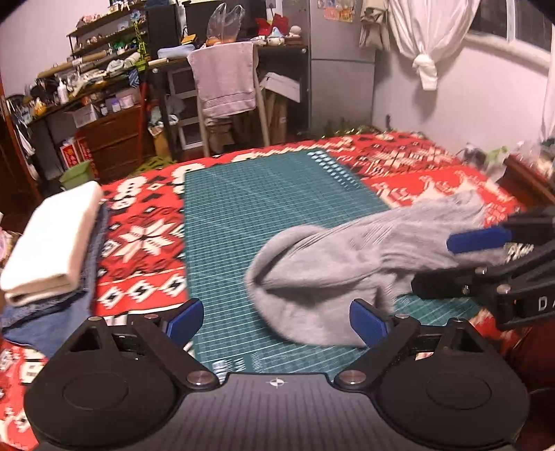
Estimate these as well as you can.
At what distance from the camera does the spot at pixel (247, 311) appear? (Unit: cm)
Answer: Around 25.1 cm.
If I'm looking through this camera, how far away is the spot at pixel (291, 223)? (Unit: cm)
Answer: Roughly 35.0 cm.
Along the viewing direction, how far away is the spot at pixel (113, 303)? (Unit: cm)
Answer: 26.0 cm.
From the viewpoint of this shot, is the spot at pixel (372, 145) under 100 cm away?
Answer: yep
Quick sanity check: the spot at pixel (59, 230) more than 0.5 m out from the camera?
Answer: nope
